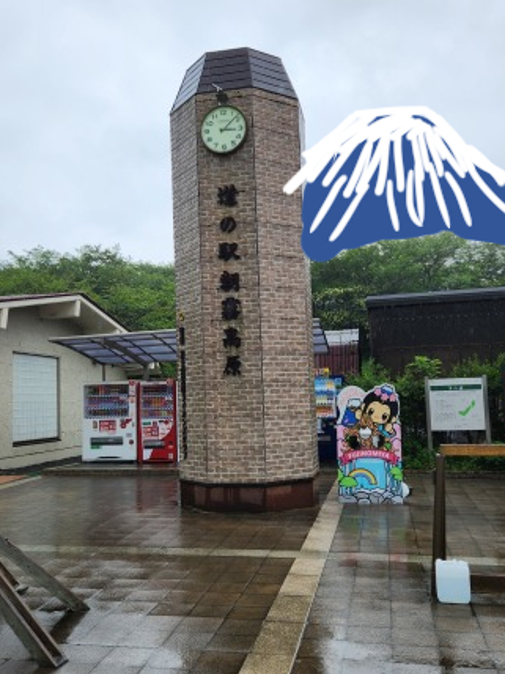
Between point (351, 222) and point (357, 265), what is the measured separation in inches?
1253

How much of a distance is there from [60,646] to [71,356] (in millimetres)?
15042

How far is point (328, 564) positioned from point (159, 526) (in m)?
2.98

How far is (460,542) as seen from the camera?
23.9ft

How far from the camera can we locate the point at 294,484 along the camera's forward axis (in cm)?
948

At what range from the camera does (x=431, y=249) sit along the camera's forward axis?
37.0m

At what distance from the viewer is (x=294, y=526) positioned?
8.33m

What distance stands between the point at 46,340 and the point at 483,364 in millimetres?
12131

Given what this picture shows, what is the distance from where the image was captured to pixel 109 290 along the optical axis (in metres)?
38.0

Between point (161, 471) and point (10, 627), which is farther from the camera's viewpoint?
point (161, 471)

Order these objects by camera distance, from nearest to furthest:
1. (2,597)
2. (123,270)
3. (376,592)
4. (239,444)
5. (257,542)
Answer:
(2,597) < (376,592) < (257,542) < (239,444) < (123,270)

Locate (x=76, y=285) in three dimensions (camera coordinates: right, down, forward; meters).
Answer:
(-11.06, -3.19, 38.21)

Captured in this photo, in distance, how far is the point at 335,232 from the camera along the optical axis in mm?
5686

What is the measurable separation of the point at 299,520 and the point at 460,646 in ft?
14.9

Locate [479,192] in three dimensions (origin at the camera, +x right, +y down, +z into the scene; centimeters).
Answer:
(195, -124, 531)

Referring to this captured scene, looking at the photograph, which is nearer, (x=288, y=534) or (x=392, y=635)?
(x=392, y=635)

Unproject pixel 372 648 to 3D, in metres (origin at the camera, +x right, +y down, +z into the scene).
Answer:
(0.87, 2.25, 4.30)

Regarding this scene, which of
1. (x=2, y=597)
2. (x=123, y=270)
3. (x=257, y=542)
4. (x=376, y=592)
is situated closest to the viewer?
(x=2, y=597)

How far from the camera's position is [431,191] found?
5.43 m

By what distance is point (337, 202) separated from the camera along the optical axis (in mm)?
5818

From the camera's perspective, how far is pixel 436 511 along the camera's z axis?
5590 mm

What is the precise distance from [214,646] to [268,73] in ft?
28.7

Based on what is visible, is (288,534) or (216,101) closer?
(288,534)
